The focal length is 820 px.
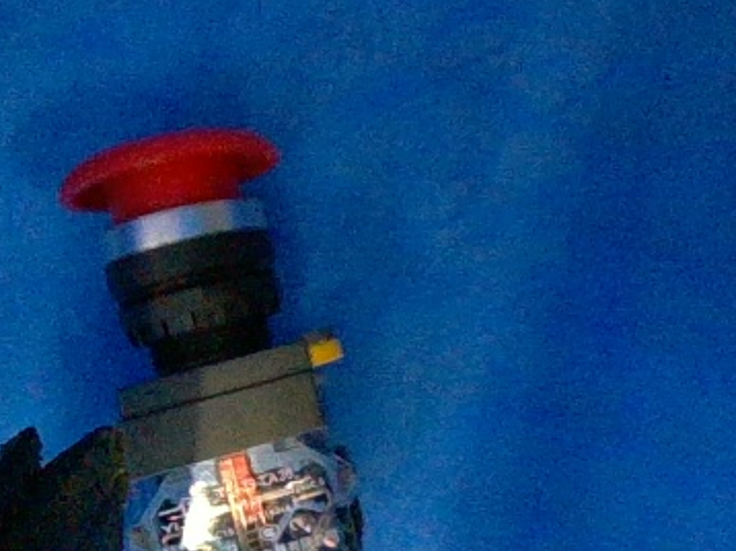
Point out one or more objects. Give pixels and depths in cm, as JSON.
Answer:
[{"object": "red button", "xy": [218, 389], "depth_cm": 13.9}]

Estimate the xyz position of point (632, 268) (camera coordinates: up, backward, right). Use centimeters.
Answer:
(0.2, -20.3, 6.6)

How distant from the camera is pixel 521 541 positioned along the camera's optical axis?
18.1 centimetres

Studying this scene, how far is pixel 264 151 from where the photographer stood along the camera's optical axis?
148 mm

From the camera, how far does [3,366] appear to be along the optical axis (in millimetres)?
160

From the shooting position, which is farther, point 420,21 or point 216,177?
point 420,21

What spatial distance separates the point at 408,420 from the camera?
0.181m

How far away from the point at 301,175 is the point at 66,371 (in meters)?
0.064

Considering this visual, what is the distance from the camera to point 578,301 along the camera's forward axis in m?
0.197

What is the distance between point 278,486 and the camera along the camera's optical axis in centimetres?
14.3

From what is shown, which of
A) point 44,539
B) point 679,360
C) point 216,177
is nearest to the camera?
point 44,539

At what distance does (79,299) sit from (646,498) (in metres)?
0.134

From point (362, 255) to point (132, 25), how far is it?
0.071m

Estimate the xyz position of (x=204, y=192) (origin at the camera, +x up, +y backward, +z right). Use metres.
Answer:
(0.015, -0.144, -0.028)

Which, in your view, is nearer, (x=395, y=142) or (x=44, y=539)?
(x=44, y=539)

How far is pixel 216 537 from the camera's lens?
0.465ft

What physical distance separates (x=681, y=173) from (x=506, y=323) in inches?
2.60

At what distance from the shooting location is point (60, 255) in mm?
167
